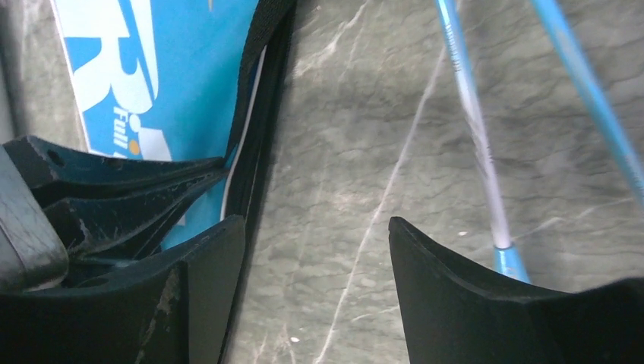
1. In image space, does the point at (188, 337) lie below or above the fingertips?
below
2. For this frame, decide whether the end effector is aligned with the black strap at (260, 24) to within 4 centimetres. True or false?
false
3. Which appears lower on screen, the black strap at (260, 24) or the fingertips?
the fingertips
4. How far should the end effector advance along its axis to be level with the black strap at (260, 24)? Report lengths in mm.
~100 millimetres
